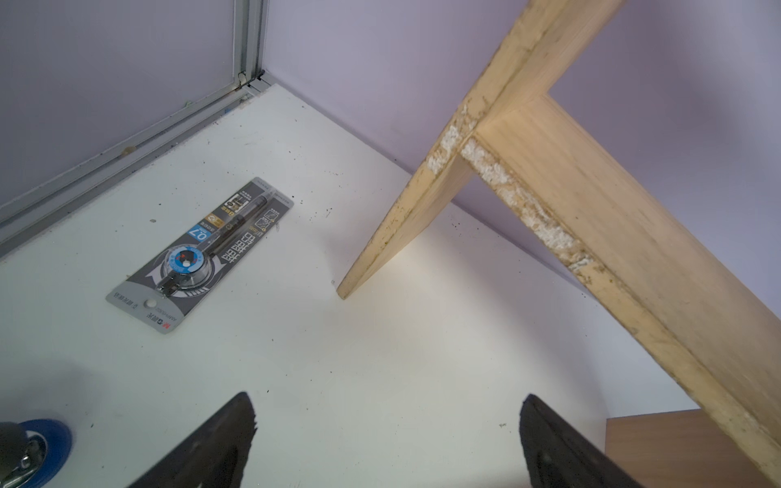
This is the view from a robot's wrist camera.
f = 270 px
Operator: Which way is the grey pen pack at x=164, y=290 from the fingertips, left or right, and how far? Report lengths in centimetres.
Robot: Left: 19.3cm
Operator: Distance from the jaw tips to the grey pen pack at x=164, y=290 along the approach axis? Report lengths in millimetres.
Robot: 134mm
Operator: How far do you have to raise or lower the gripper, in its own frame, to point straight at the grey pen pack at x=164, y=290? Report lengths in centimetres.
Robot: Down: 4.8cm
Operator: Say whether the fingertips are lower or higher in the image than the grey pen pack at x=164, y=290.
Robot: Lower
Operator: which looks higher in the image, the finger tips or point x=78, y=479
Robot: The finger tips
